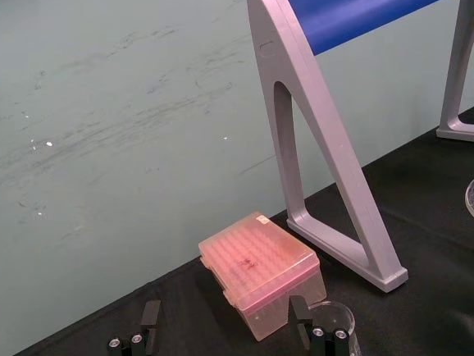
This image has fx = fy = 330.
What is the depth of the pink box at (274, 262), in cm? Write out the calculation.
Real size ≈ 7.9 cm
Edges: (225, 295), (303, 243)
Apparent size = √((303 − 225)² + (295 − 243)²) = 94 px
Depth = focal length × real size / apparent size = 330 × 7.9 / 94 = 27.7 cm
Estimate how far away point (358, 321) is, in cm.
25.4
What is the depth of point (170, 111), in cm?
65.7
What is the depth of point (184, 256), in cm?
75.9
